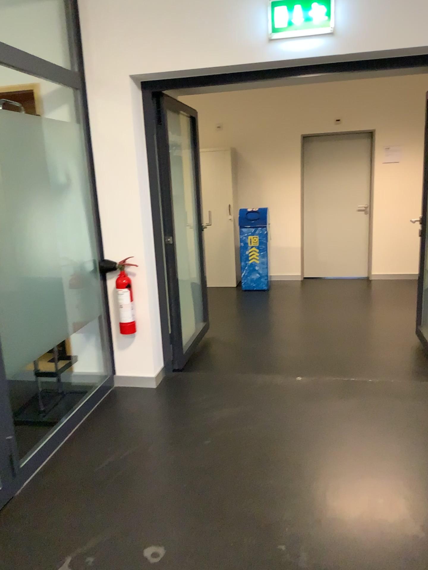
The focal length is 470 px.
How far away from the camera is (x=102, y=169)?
9.98 ft

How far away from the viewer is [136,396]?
3.20 metres

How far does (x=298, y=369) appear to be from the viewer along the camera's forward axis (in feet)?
11.6

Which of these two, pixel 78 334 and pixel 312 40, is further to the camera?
pixel 78 334

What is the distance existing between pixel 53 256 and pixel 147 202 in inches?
30.2

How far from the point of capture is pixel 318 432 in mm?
2633

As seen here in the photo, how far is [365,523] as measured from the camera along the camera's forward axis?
6.36ft

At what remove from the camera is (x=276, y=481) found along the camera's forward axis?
87.9 inches

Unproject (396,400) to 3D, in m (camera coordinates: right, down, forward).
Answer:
(1.14, 0.76, 2.95)

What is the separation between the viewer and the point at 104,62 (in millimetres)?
2908

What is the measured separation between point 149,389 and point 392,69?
2.68 m

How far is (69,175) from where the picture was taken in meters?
3.12

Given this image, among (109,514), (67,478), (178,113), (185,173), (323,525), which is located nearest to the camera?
(323,525)

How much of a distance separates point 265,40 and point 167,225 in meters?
1.35

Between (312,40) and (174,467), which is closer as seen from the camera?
(174,467)

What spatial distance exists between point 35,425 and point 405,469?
2.03 meters

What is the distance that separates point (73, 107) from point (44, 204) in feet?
2.56

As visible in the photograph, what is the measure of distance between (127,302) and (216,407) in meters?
0.91

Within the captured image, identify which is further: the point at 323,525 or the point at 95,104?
the point at 95,104

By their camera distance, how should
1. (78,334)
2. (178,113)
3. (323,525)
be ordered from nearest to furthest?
(323,525) < (78,334) < (178,113)

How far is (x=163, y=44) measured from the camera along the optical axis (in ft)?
9.27

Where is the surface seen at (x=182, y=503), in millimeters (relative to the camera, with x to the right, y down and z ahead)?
(-135, 1001, 2115)

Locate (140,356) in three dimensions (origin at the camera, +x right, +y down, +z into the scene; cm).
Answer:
(-51, 55, 334)
